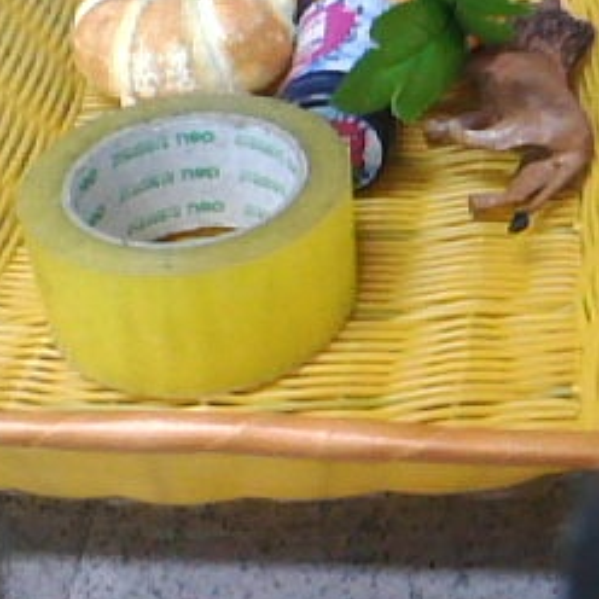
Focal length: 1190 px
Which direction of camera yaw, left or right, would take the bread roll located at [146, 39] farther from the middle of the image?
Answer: right
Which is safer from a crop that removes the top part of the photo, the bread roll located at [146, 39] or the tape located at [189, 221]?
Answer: the tape
